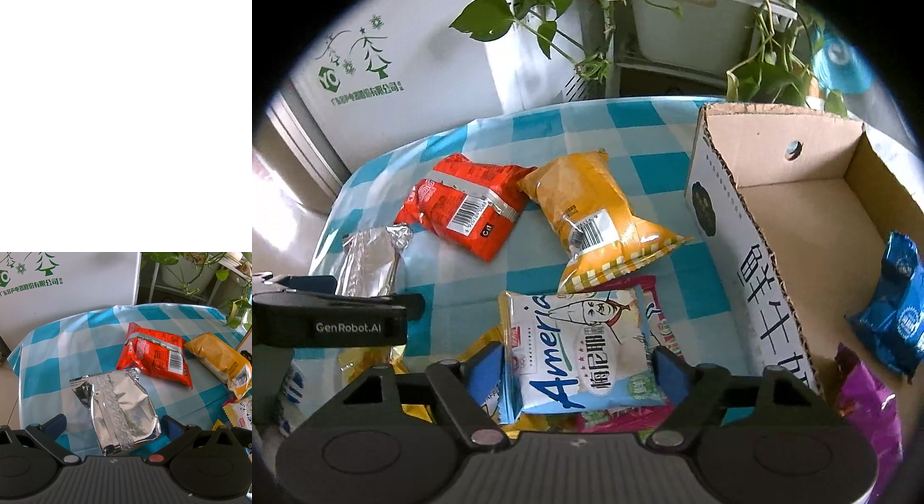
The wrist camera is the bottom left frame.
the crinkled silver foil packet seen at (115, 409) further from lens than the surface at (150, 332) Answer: no
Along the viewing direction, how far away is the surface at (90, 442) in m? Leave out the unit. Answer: 0.134
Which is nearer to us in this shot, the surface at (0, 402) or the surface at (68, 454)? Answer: surface at (68, 454)
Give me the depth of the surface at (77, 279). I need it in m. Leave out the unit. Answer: 0.234
